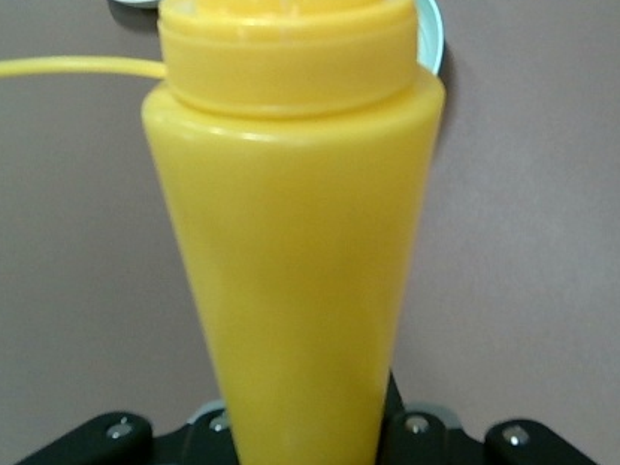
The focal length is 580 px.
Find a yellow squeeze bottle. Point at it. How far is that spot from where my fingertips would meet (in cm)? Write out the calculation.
Where the fingertips would meet: at (340, 382), depth: about 16.4 cm
Yellow squeeze bottle: at (290, 120), depth: about 7.1 cm
Forward = object depth - fingertip depth = 7.1 - 16.4 = -9.3 cm
Right of the fingertips: about 0.0 cm
Down from the fingertips: about -6.6 cm
Distance = sqrt(forward^2 + right^2 + down^2) = sqrt((-9.3)^2 + 0.0^2 + (-6.6)^2) = 11.4 cm
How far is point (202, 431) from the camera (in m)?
0.12
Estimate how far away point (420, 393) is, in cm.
28.7
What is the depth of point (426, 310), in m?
0.31
